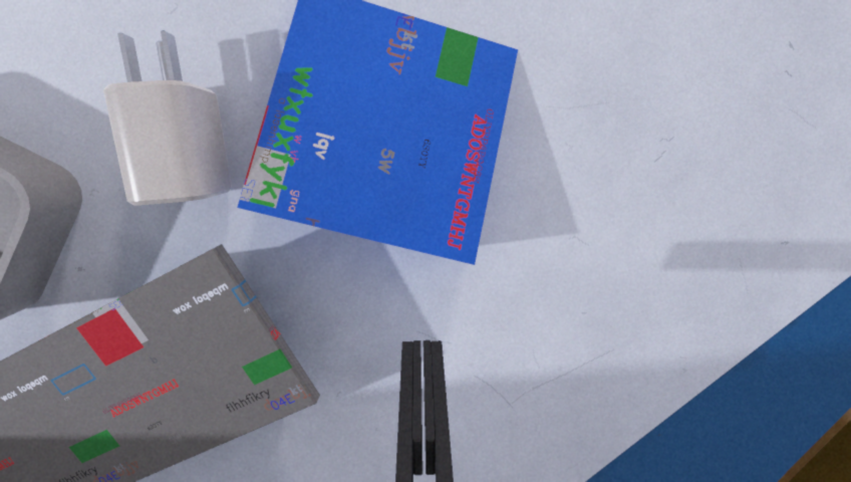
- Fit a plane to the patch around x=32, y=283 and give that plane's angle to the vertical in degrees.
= 0
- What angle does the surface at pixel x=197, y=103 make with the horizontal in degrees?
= 88
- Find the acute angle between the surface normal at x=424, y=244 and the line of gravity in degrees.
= 19
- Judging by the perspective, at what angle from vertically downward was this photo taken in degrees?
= 13
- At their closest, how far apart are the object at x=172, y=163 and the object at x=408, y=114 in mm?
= 9
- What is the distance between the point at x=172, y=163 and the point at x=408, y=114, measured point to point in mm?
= 79
